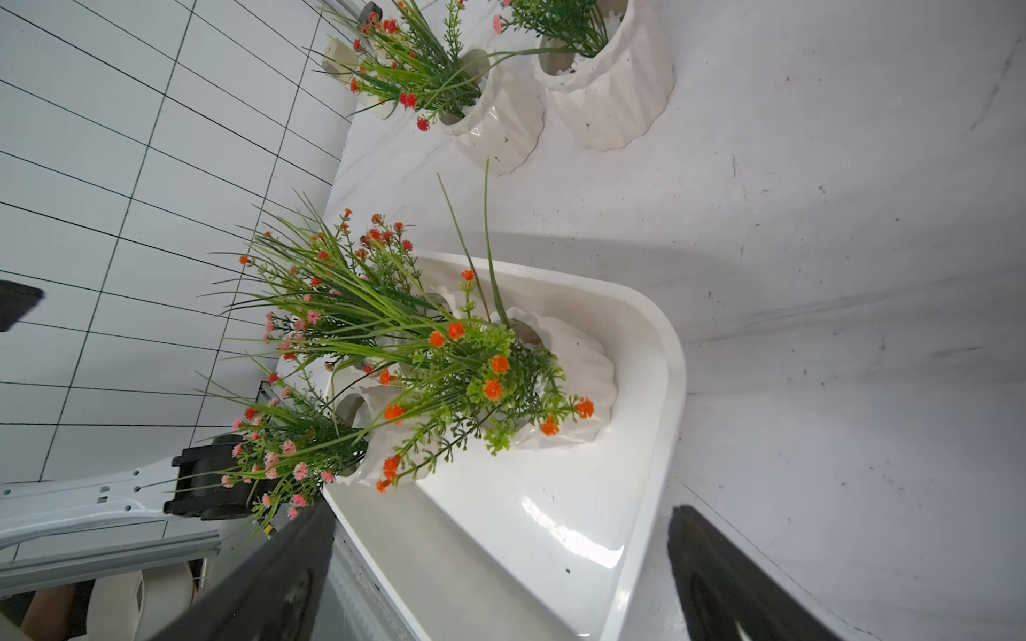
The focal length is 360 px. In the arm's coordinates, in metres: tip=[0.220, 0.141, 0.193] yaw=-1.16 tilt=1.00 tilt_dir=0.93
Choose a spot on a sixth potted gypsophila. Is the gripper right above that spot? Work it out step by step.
Sixth potted gypsophila: pixel (450, 368)
Going straight down, the gripper lands at: (640, 496)
Error right in the image ≈ -0.053 m
Error up in the image ≈ 0.053 m
Image right, in the arm's axes = (cos(yaw), sin(yaw)) = (cos(-1.16), sin(-1.16)) = (0.399, -0.917)
Image up, in the arm's axes = (-sin(yaw), cos(yaw)) = (0.917, 0.399)
Move = error right * image right + error up * image up = -0.053 * (0.399, -0.917) + 0.053 * (0.917, 0.399) = (0.027, 0.070) m
New position = tip + move = (0.220, 0.141) + (0.027, 0.070) = (0.247, 0.211) m
Length of the move = sqrt(0.027^2 + 0.070^2) = 0.075 m
Lined up (within 0.02 m)? 0.075 >= 0.02, so no
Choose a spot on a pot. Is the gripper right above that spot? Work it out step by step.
Pot: pixel (607, 99)
Going straight down, the gripper lands at: (640, 496)
Error right in the image ≈ 0.005 m, after correcting for the viewing angle (in raw pixels, the point is left of the landing spot)
Error up in the image ≈ 0.252 m
Image right, in the arm's axes = (cos(yaw), sin(yaw)) = (cos(-1.16), sin(-1.16)) = (0.399, -0.917)
Image up, in the arm's axes = (-sin(yaw), cos(yaw)) = (0.917, 0.399)
Move = error right * image right + error up * image up = 0.005 * (0.399, -0.917) + 0.252 * (0.917, 0.399) = (0.233, 0.096) m
New position = tip + move = (0.220, 0.141) + (0.233, 0.096) = (0.453, 0.237) m
Length of the move = sqrt(0.233^2 + 0.096^2) = 0.252 m
Lined up (within 0.02 m)? 0.252 >= 0.02, so no
